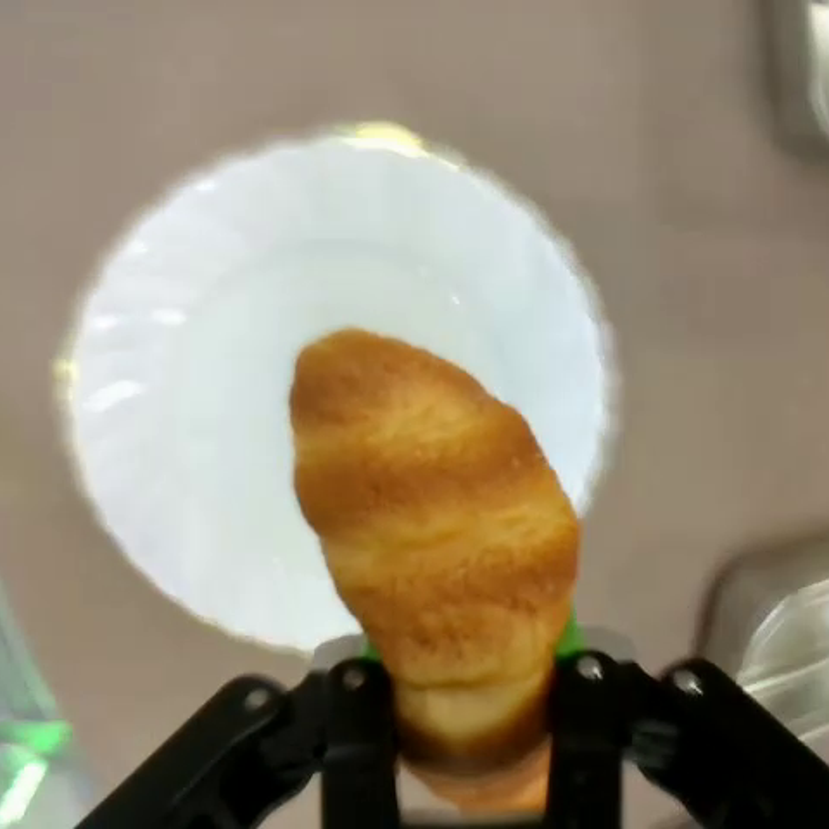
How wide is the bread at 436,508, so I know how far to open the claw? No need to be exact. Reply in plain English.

About 4 centimetres across.

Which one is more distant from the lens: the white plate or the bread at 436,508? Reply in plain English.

I think the white plate.

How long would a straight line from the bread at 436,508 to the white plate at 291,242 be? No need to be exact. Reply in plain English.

Close to 16 centimetres.

